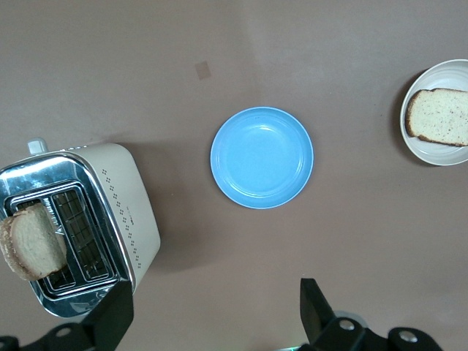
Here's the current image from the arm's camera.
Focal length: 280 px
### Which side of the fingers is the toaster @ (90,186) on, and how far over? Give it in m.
left by 0.19

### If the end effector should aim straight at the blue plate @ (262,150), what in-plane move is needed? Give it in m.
right by 0.06, up by 0.08

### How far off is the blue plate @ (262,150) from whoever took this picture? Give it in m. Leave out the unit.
0.56

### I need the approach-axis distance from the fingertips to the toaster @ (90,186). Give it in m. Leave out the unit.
0.23

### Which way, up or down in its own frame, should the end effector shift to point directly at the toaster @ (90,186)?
up

